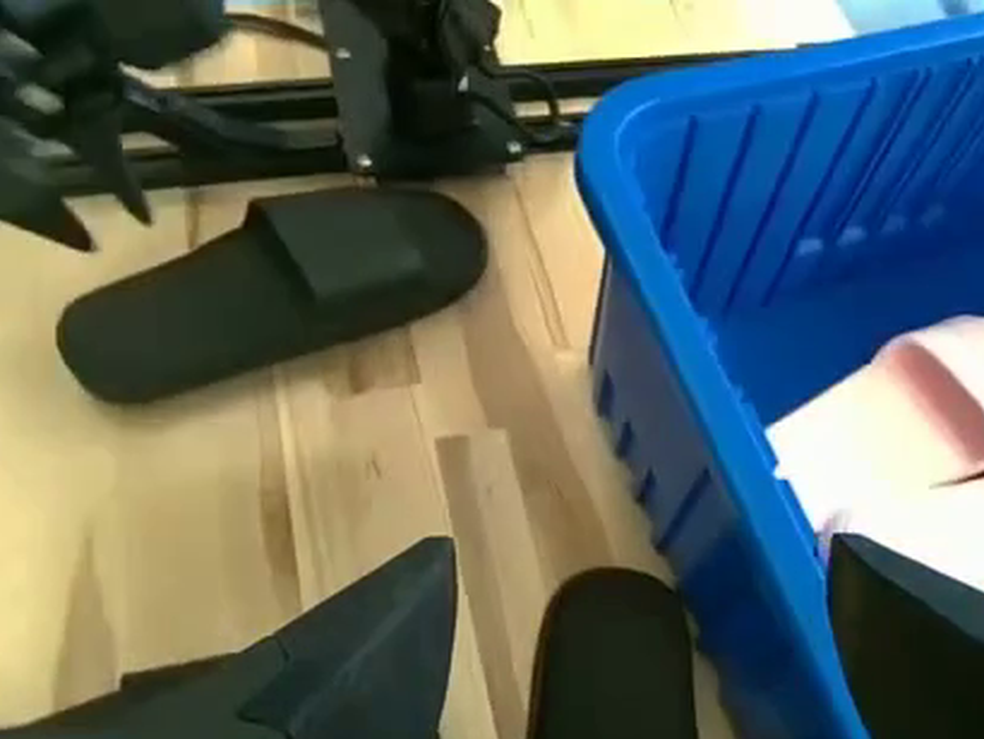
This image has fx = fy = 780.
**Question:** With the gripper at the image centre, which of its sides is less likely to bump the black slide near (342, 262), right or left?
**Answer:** Right.

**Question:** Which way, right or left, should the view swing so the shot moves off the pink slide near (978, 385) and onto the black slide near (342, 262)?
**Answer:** Left.

